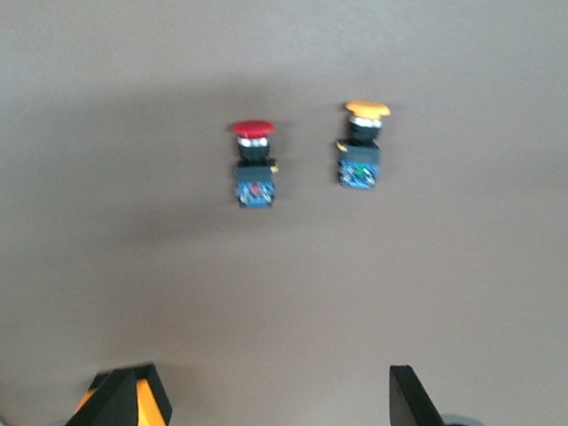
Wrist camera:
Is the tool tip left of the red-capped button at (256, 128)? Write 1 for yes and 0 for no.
0
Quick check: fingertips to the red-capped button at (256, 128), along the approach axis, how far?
0.235 m
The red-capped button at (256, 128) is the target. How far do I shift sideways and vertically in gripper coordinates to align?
left by 0.019 m, then up by 0.114 m
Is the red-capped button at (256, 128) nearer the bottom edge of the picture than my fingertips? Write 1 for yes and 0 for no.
0
